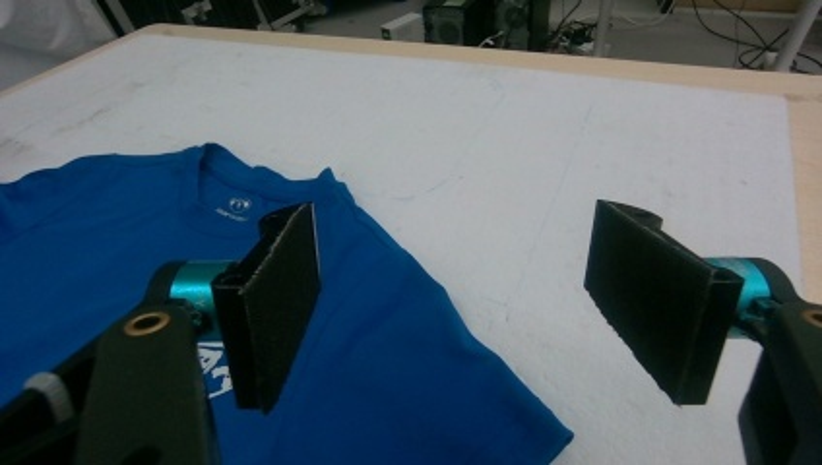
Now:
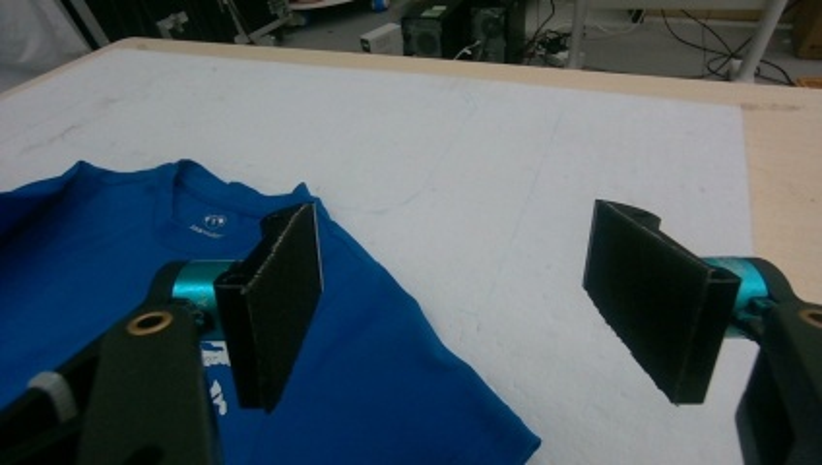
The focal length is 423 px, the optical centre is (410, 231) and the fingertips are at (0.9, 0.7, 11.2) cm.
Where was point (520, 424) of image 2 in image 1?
[551, 417]
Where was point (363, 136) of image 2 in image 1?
[388, 122]
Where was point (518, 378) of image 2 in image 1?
[548, 370]
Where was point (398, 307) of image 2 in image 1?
[424, 294]
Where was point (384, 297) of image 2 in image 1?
[410, 284]
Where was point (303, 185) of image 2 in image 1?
[328, 169]
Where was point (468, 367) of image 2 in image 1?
[496, 357]
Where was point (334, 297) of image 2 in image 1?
[357, 285]
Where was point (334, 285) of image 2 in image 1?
[358, 272]
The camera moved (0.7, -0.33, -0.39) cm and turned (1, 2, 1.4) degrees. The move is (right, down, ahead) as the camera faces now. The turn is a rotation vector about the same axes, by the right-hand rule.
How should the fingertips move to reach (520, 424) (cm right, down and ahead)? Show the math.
Same point in image 1: (551, 417)
Lens distortion: small
Corrected for the turn = (551, 417) rotated by (-1, -2, -1.4) degrees = (540, 420)
Disparity in x = 540 − 520 = 20 px
Pixels from centre = 540 − 410 = 130 px
Depth = (focal length × move right − pixels from centre × move ahead) / disparity = (423 × 0.7 − 130 × (-0.39)) / 20 = (296.1 − (-50.7)) / 20 = 346.8 / 20 = 17.3 cm
Right of the camera = (x − centre x) × depth / focal length = (520 − 410) × 17.3 / 423 = 4.5 cm
Down from the camera = (y − centre y) × depth / focal length = (424 − 231) × 17.3 / 423 = 7.9 cm
Offset = (right, down, depth) − fingertips = (4.5, 7.9, 17.3) − (0.9, 0.7, 11.2) = (3.6, 7.2, 6.1) cm
Would the fingertips close on that exact spot? no
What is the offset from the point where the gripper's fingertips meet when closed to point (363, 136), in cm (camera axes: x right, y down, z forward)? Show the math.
Same point in image 1: (388, 122)
Lens distortion: small
Corrected for the turn = (388, 122) rotated by (-1, -2, -1.4) degrees = (371, 130)
Disparity in x = 371 − 363 = 8 px, too small to triangulate
Estimated depth ≈ 35.6 cm
Right of the camera = (x − centre x) × depth / focal length = (363 − 410) × 35.6 / 423 = -4.0 cm
Down from the camera = (y − centre y) × depth / focal length = (136 − 231) × 35.6 / 423 = -8.0 cm
Offset = (right, down, depth) − fingertips = (-4.0, -8.0, 35.6) − (0.9, 0.7, 11.2) = (-4.9, -8.7, 24.4) cm
Would the fingertips close on that exact spot? no
